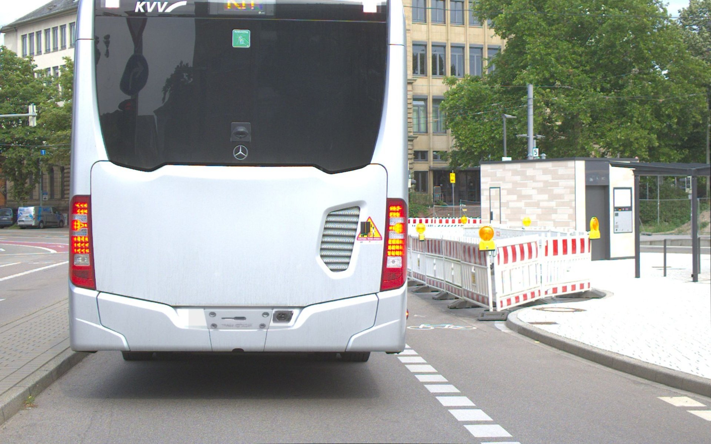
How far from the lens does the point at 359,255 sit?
9.28 metres

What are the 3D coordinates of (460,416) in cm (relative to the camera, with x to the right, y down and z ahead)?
(78, 144, 926)

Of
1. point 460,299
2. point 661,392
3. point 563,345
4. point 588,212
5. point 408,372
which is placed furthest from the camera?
point 588,212

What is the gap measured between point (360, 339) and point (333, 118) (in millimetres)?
1598

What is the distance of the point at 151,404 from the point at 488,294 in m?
9.68

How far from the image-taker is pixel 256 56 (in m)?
9.17

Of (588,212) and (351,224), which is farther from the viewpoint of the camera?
(588,212)

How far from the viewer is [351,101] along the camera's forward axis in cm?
923

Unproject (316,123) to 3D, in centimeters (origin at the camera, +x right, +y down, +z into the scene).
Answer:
(-26, -68, 917)

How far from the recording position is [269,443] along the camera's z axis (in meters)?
8.09

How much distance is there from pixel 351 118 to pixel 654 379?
4144 millimetres

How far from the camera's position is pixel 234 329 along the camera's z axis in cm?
916

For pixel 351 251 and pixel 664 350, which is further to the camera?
pixel 664 350

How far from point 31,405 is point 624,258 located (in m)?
28.4

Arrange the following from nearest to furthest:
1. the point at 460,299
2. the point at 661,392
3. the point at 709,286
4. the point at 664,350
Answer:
the point at 661,392, the point at 664,350, the point at 460,299, the point at 709,286

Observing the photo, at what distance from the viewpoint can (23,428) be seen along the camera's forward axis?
8.56 metres

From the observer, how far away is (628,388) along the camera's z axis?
10.9 metres

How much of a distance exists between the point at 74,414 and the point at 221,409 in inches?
42.6

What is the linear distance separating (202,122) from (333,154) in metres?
0.98

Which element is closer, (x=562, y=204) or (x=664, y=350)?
(x=664, y=350)

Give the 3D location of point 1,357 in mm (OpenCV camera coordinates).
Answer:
(-3282, 1302, 11836)

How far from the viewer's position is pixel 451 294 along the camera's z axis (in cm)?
2181

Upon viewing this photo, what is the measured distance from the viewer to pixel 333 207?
9174mm
